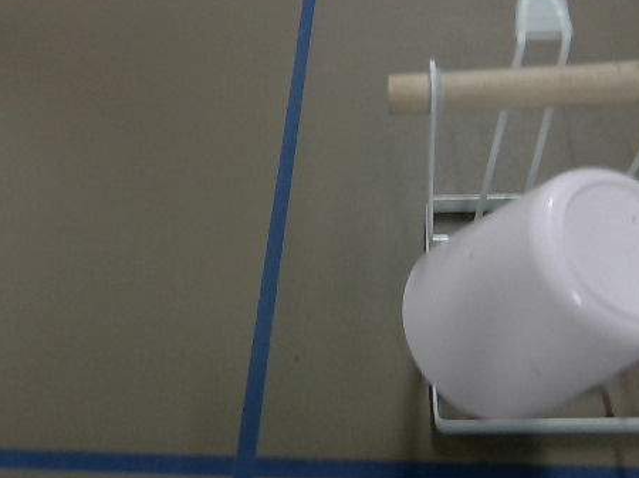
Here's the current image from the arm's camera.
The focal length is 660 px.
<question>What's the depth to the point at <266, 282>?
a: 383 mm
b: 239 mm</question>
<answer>a</answer>
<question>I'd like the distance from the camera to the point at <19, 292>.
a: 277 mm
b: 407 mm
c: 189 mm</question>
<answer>b</answer>
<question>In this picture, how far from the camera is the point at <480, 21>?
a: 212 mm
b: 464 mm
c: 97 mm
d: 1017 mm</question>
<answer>b</answer>
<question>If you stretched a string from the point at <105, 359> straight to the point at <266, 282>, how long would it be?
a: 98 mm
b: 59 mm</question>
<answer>a</answer>
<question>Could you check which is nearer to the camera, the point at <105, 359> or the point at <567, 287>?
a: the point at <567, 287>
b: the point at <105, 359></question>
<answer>a</answer>
